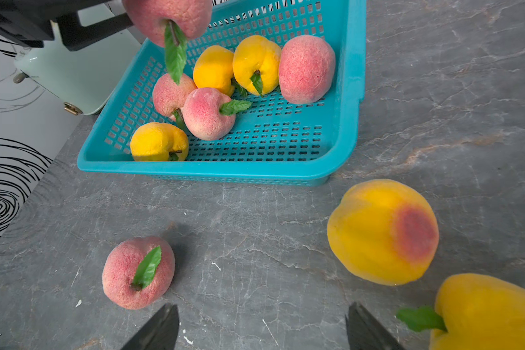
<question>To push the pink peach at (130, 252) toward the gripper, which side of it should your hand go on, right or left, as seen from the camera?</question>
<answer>left</answer>
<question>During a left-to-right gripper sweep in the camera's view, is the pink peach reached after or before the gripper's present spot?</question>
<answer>before</answer>
